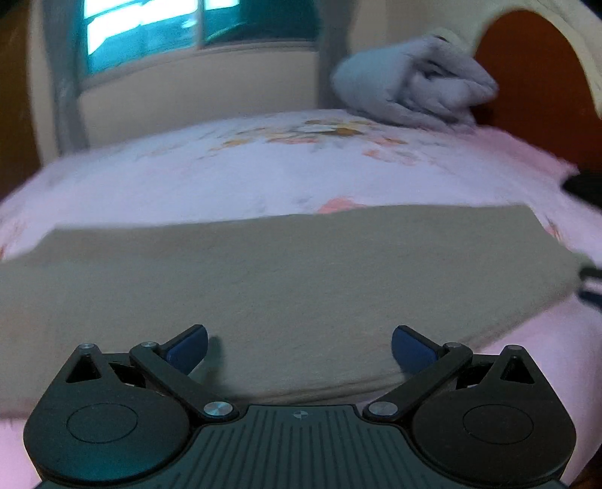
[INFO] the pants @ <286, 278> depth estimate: 8 inches
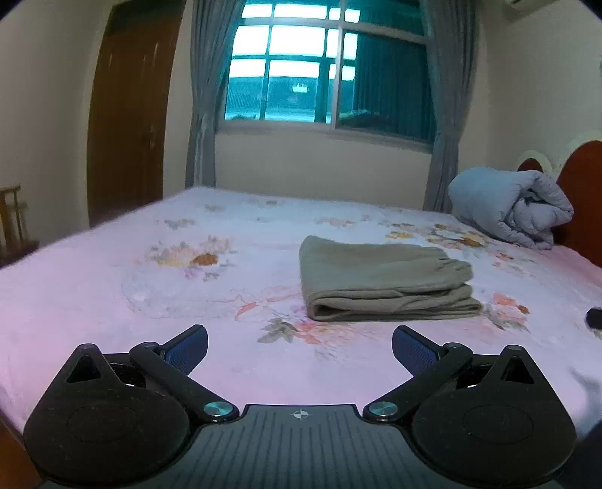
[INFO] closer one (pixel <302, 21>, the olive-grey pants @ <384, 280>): the olive-grey pants @ <384, 280>
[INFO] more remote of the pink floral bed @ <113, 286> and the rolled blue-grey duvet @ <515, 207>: the rolled blue-grey duvet
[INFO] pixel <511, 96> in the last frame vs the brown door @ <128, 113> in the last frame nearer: pixel <511, 96> in the last frame
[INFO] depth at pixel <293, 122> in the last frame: 70 inches
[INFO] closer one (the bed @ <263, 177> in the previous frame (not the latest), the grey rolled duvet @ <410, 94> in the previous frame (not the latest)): the bed
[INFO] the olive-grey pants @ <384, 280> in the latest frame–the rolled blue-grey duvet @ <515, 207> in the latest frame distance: 37 inches
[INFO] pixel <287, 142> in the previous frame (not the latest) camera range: 23 inches
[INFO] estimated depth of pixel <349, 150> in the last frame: 72 inches
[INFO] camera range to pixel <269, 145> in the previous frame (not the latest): 23 inches
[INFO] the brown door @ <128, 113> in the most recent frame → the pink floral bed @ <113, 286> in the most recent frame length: 81 inches
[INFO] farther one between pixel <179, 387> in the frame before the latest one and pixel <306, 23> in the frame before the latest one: pixel <306, 23> in the frame before the latest one
